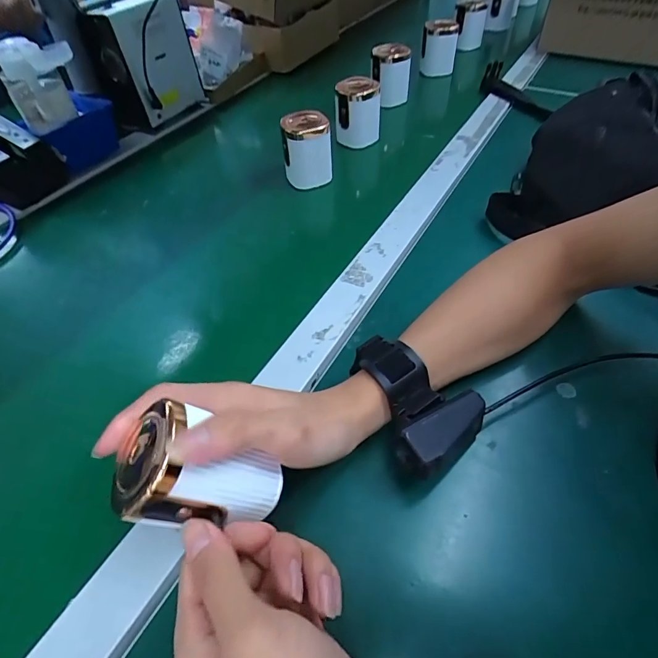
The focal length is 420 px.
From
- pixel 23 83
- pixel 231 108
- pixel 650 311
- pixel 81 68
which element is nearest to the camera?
pixel 650 311

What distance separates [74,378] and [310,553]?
25.04 inches

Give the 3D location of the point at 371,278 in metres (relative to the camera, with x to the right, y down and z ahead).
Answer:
(0.041, -0.048, 0.402)

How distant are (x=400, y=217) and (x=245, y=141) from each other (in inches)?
18.19

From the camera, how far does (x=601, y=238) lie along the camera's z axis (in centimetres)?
30.4

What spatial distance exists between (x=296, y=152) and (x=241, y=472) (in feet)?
1.279

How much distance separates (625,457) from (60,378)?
2.459 feet

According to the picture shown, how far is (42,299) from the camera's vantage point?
24.30 inches

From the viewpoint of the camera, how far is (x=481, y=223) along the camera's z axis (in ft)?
1.494

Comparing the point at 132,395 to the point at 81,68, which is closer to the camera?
the point at 81,68

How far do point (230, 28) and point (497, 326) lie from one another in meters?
0.683

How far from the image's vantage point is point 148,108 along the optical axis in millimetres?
600

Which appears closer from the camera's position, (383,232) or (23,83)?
(383,232)

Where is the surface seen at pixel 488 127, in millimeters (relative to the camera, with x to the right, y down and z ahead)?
(229, -289, 598)

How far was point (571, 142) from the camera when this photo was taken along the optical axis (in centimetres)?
46.9

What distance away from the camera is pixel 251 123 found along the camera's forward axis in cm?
77.1

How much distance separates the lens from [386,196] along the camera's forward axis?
82.8cm

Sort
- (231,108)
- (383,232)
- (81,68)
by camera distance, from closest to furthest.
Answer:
(383,232) → (81,68) → (231,108)

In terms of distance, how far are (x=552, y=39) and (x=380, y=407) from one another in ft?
2.798

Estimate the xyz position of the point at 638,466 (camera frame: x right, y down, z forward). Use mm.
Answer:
(211, 94, 285)

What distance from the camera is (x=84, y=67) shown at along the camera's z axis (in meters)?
0.568

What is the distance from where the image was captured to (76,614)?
0.774ft

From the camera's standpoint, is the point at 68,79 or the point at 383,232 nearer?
the point at 383,232
